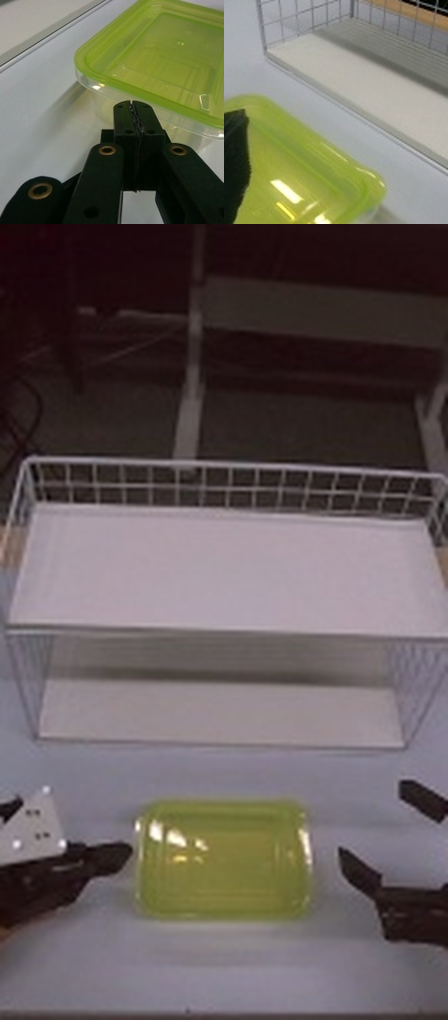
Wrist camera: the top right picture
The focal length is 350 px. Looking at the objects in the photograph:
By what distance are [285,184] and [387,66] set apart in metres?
0.193

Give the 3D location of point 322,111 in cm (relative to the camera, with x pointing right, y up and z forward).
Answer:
(-1.3, 0.1, 35.5)

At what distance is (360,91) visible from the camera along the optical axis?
35.9 cm

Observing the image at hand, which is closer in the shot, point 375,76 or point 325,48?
point 375,76

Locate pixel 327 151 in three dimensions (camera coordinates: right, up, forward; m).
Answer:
(-0.007, -0.031, 0.279)

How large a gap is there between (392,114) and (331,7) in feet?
0.989

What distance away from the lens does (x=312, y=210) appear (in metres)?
0.257

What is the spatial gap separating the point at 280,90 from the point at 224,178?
0.311 m

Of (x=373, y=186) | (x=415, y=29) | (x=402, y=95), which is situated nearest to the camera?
(x=373, y=186)

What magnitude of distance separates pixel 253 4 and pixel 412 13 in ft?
0.867

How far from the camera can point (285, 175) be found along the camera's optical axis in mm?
285

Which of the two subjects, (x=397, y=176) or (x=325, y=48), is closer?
(x=397, y=176)

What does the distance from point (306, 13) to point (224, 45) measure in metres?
0.150

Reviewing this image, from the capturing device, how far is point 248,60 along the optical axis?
0.441 metres

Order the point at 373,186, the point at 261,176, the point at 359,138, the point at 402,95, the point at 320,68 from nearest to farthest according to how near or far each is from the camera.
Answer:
1. the point at 373,186
2. the point at 261,176
3. the point at 359,138
4. the point at 402,95
5. the point at 320,68

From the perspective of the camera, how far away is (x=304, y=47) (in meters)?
0.438

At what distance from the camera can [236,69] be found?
42.2 centimetres

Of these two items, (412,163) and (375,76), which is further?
(375,76)

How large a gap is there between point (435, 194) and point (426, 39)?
0.850 feet

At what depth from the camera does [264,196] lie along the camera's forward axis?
0.881 feet

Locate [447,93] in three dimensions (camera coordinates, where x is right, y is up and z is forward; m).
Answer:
(0.116, 0.019, 0.357)

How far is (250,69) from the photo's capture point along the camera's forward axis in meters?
0.422

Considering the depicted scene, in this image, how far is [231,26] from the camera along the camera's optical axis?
0.517 meters
